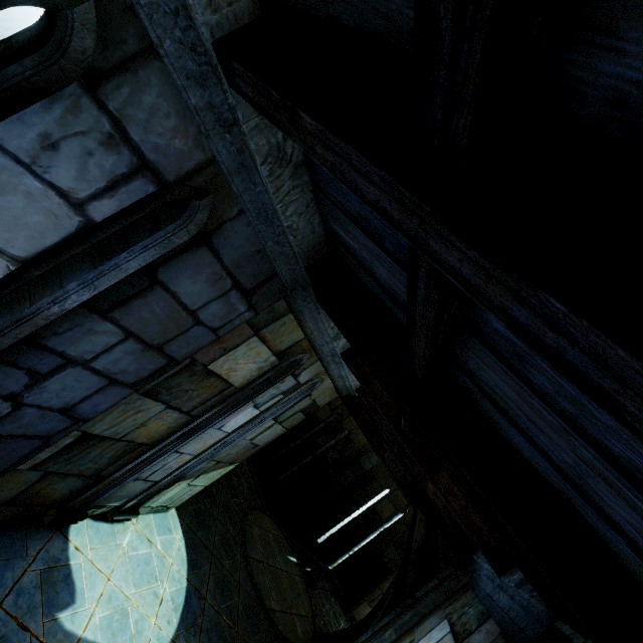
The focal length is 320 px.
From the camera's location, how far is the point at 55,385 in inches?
101

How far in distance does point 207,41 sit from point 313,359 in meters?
3.69

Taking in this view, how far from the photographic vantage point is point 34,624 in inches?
126

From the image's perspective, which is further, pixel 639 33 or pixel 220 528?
pixel 220 528

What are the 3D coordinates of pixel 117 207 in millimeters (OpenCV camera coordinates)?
(-1207, -673, 1898)

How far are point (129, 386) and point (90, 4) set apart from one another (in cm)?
270

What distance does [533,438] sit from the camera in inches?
61.7

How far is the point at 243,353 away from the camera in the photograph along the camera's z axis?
3645 millimetres

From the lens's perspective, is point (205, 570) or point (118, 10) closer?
point (118, 10)

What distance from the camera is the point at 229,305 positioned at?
296 cm

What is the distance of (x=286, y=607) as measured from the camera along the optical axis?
7.77m

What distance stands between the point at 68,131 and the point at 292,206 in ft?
4.26

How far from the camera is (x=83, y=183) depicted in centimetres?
173

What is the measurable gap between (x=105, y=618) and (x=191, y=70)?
18.5 ft

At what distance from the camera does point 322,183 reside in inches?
83.2

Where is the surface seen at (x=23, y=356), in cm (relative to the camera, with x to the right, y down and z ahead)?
(-209, 24, 226)

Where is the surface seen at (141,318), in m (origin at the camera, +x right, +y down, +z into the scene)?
(-1.43, -0.02, 2.55)

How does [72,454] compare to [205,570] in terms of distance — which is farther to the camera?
[205,570]

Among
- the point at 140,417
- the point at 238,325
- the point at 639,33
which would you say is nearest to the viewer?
the point at 639,33

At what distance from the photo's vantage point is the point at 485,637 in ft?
8.98

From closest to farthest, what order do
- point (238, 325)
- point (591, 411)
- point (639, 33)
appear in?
1. point (639, 33)
2. point (591, 411)
3. point (238, 325)

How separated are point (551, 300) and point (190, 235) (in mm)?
2216

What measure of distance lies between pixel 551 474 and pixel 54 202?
2962mm
